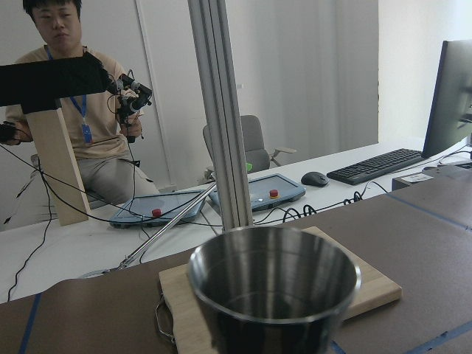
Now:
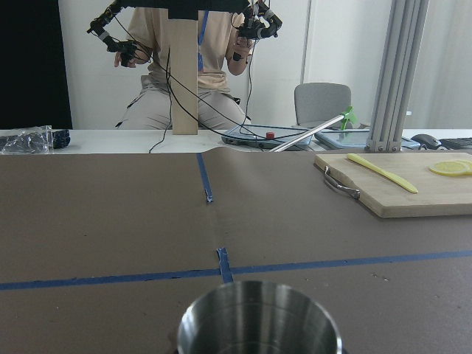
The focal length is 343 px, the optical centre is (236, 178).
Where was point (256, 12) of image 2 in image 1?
[121, 87]
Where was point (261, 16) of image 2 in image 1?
[128, 89]
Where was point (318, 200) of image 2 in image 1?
out of view
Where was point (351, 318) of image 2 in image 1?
out of view
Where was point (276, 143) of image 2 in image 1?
[163, 221]
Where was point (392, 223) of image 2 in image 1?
out of view
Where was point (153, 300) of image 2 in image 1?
out of view
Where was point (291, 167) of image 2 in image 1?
[131, 297]
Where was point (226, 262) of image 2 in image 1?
out of view
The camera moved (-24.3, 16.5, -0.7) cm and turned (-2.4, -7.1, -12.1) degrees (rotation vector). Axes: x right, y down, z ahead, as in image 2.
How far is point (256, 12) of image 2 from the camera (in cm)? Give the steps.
Match in image 1: (121, 87)
Lens distortion: small
Corrected for the turn = (121, 87) rotated by (2.4, 7.1, 12.1) degrees = (188, 57)
Parallax in x = 188 - 256 = -68 px
Pixels from centre = 188 - 236 = -48 px
Depth = (focal length * move right - pixels from centre * move ahead) / parallax = (343 * (-24.3) - (-48) * (-0.7)) / (-68) = (-8334.9 - 33.6) / (-68) = -8368.5 / (-68) = 123.1 cm
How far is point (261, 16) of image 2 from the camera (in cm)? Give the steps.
Match in image 1: (128, 89)
Lens distortion: small
Corrected for the turn = (128, 89) rotated by (2.4, 7.1, 12.1) degrees = (194, 60)
Parallax in x = 194 - 261 = -67 px
Pixels from centre = 194 - 236 = -42 px
Depth = (focal length * move right - pixels from centre * move ahead) / parallax = (343 * (-24.3) - (-42) * (-0.7)) / (-67) = (-8334.9 - 29.4) / (-67) = -8364.3 / (-67) = 124.8 cm
